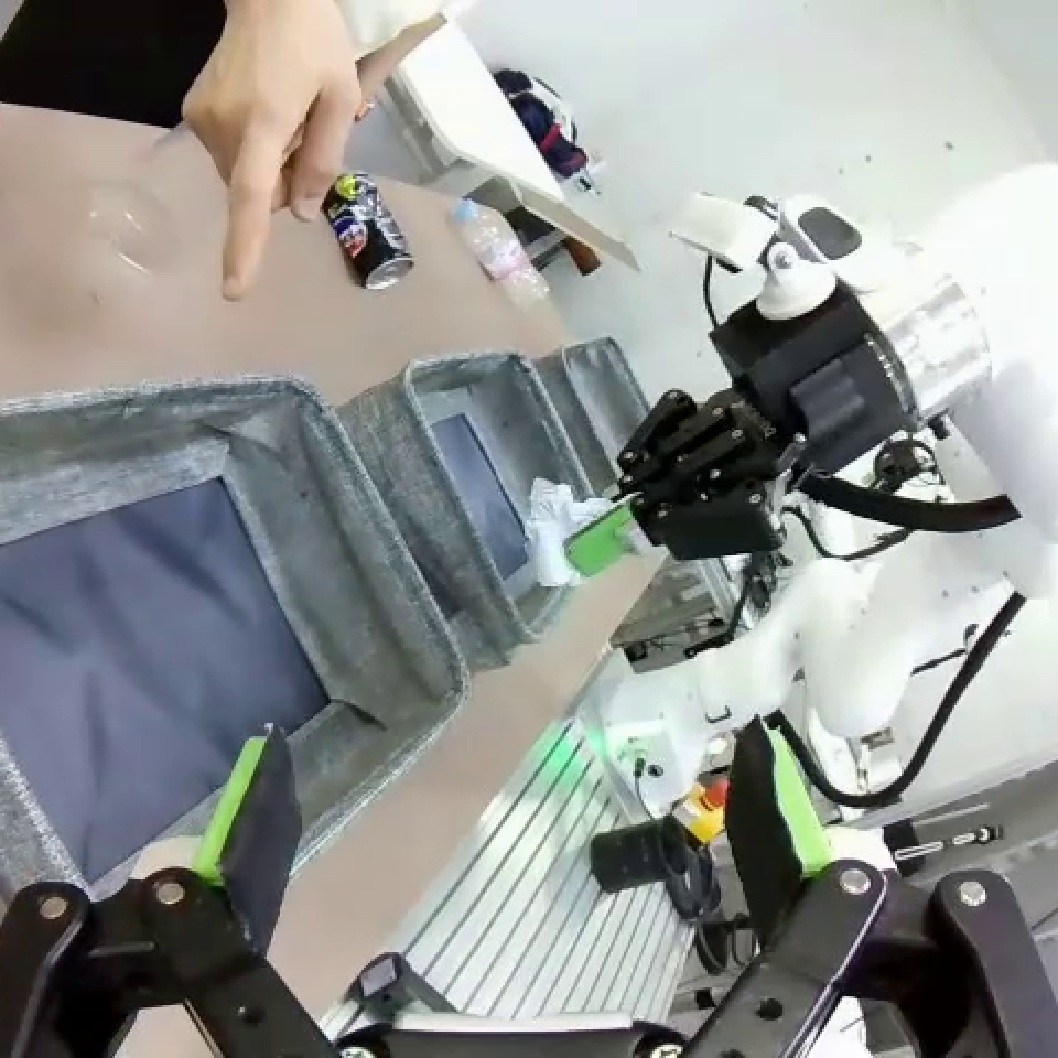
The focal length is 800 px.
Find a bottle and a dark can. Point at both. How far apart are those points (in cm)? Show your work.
Bottle: at (492, 241), depth ≈ 99.5 cm
Dark can: at (364, 225), depth ≈ 71.6 cm
Offset across the image ≈ 15.9 cm
Depth offset = 99.5 − 71.6 = 27.9 cm
Total distance = √(offset across the image² + depth offset²) = √(15.9² + 27.9²) = 32.1 cm
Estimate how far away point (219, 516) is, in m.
0.461
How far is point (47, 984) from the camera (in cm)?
7.6
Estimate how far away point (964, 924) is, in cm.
7.9
